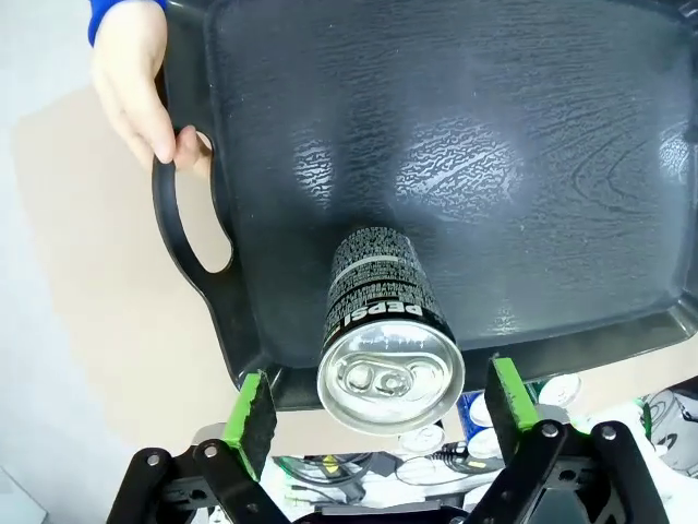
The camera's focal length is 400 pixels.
Kindly provide the distance between the point at [143, 310] and the point at [146, 427]. (Unit: m) Roughly is fine. Answer in a sentence.
Answer:
Between the point at [143, 310] and the point at [146, 427], the distance is 0.25 m.
Kindly provide the distance between the point at [248, 411] and the point at [585, 477]. (Unit: m) Roughly is fine. Answer in a sentence.
Answer:
Between the point at [248, 411] and the point at [585, 477], the distance is 0.10 m.
Kindly provide the distance between the point at [181, 376] and the point at [89, 117]. (Unit: m) Roughly is fine. Answer in a sentence.
Answer:
Between the point at [181, 376] and the point at [89, 117], the distance is 0.38 m.
depth from camera for the point at [181, 376]
(Unit: m) Roughly is fine. Answer in a sentence.
Answer:
The z-distance from the camera to the point at [181, 376] is 0.54 m.
How far does the camera sit from the point at [143, 310]? (Unit: m) Roughly is fine. Answer in a sentence.
Answer:
From the lens, the point at [143, 310] is about 0.50 m away.
Find the depth of the point at [585, 477]. (Unit: m) Roughly is fine. Answer in a sentence.
Answer:
The point at [585, 477] appears at a camera distance of 0.08 m.
whether the point at [146, 427] is farther from the viewer than the point at [248, 411]
(yes/no)
Answer:
yes
For my depth test, please say which of the point at [89, 117] and the point at [350, 495] is the farther object. Answer in a sentence.
Answer:
Measured from the camera, the farther of the point at [89, 117] and the point at [350, 495] is the point at [350, 495].
